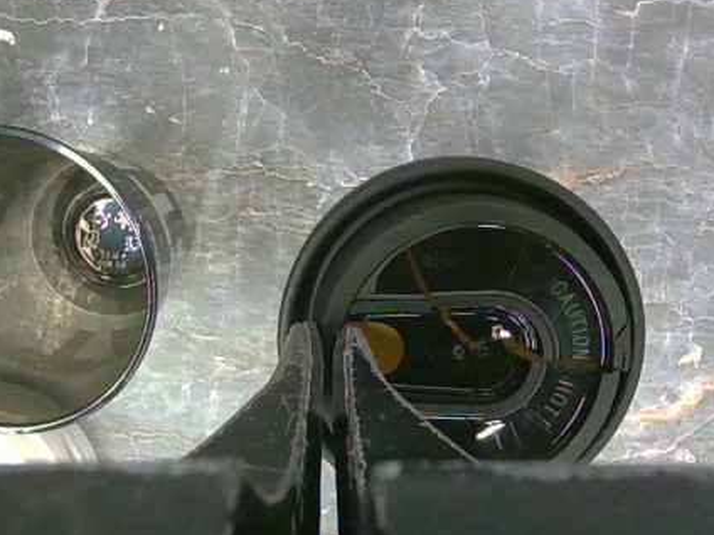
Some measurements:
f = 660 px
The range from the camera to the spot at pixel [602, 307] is 5.9 inches.
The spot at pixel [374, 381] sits 4.3 inches from the camera.
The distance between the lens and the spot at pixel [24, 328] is 9.4 inches.
